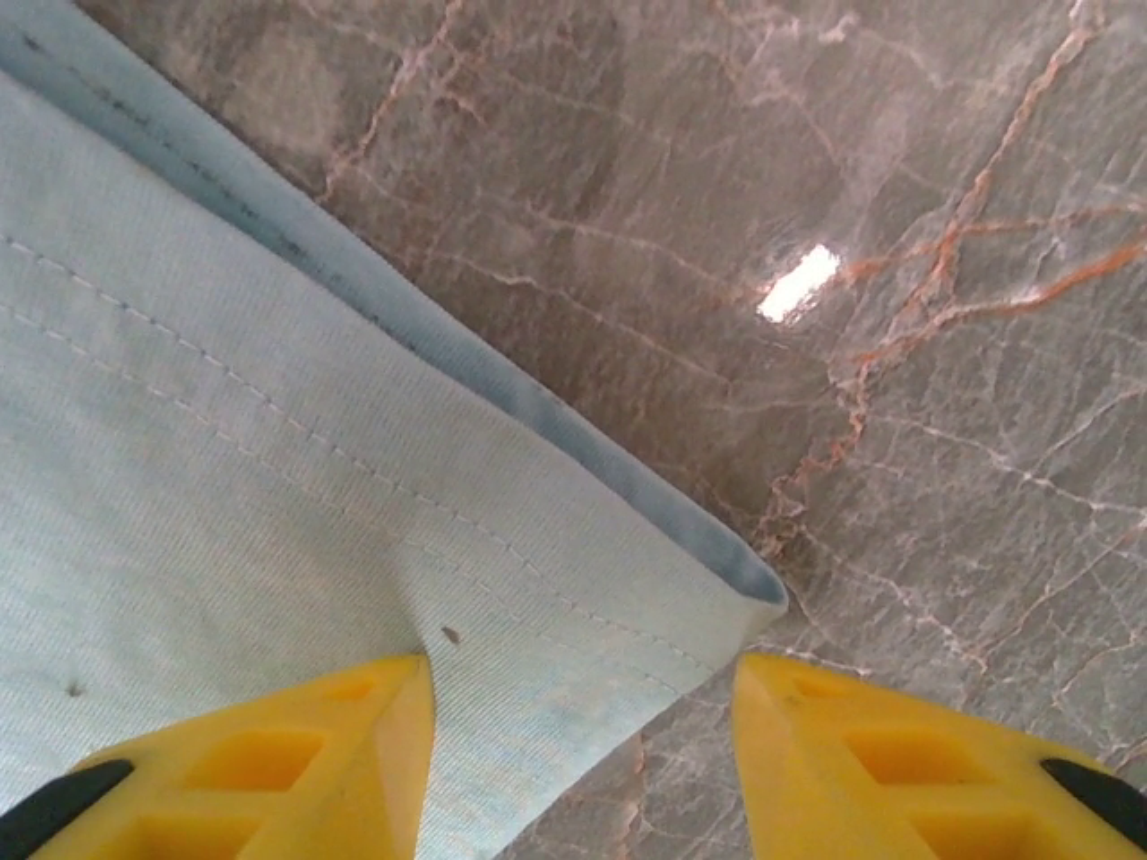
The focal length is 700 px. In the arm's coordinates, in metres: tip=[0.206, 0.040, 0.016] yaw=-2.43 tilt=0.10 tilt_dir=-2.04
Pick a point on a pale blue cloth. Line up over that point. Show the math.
Pale blue cloth: pixel (257, 500)
Where the gripper would land: (581, 670)
Offset right in the picture ~ -0.038 m
Offset up in the picture ~ 0.029 m
Picture right, in the arm's axes = (cos(yaw), sin(yaw)) = (cos(-2.43), sin(-2.43)) = (-0.757, -0.653)
Picture up, in the arm's axes = (-sin(yaw), cos(yaw)) = (0.653, -0.757)
Move = offset right * picture right + offset up * picture up = -0.038 * (-0.757, -0.653) + 0.029 * (0.653, -0.757) = (0.048, 0.003) m
New position = tip + move = (0.206, 0.040) + (0.048, 0.003) = (0.254, 0.043) m
Length of the move = sqrt(0.048**2 + 0.003**2) = 0.048 m
Lined up already (within 0.02 m)? 0.048 >= 0.02, so no
